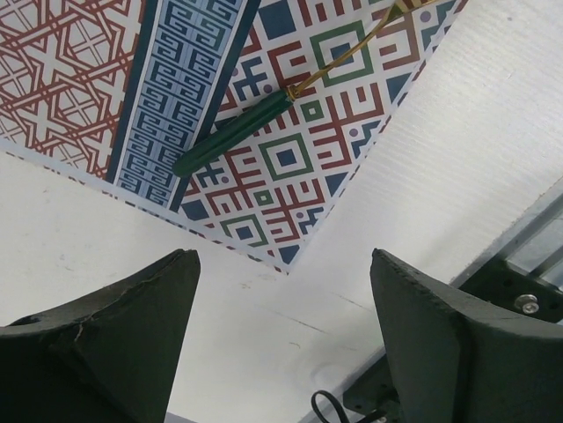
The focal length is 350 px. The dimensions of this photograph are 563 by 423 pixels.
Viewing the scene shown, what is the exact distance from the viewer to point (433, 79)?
17.1cm

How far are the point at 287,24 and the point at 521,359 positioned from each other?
0.163 metres

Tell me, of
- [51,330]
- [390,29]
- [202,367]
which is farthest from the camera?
[202,367]

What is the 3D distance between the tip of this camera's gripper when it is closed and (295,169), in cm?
7.2

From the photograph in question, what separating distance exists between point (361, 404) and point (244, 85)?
0.294 m

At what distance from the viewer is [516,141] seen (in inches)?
7.23

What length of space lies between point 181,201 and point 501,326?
0.193 m

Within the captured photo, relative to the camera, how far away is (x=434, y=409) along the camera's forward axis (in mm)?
85

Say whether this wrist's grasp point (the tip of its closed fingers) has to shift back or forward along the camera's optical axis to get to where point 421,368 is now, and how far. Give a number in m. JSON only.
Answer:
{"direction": "back", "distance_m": 0.056}

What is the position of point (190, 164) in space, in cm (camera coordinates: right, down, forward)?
(-5.2, -2.9, 19.7)

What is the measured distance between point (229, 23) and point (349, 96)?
70 mm

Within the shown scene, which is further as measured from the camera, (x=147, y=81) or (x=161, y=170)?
(x=161, y=170)

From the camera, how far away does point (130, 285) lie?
0.099 metres

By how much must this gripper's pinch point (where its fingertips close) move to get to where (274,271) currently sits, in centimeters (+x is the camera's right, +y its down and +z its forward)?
(-0.6, 2.3, 10.0)

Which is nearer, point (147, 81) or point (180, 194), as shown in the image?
point (147, 81)

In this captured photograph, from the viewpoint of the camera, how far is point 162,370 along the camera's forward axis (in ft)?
0.363

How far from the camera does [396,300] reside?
11.5cm

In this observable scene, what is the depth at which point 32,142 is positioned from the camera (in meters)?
0.213

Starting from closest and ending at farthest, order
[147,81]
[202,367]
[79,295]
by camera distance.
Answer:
1. [147,81]
2. [79,295]
3. [202,367]

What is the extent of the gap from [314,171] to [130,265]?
0.523ft

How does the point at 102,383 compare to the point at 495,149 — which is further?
the point at 495,149

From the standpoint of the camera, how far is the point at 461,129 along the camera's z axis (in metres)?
0.183

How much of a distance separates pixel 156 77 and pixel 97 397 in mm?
160

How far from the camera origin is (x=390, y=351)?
121 mm

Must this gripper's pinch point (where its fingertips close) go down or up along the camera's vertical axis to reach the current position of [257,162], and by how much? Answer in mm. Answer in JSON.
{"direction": "up", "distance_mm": 49}

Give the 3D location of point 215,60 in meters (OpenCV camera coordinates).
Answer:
(-0.034, -0.079, 0.176)

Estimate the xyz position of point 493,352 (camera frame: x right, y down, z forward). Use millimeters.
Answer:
(38, 24, 61)
